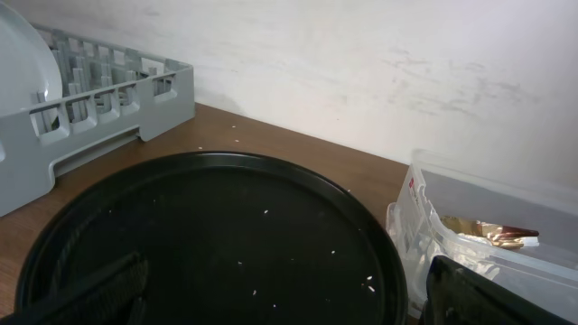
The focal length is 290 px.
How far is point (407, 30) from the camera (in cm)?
51.0
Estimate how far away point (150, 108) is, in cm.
48.0
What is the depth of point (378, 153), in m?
0.614
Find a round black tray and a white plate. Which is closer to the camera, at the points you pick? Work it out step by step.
Round black tray: pixel (265, 247), depth ≈ 33.2 cm
White plate: pixel (29, 67), depth ≈ 38.9 cm
Depths: 33.2 < 38.9
Answer: round black tray
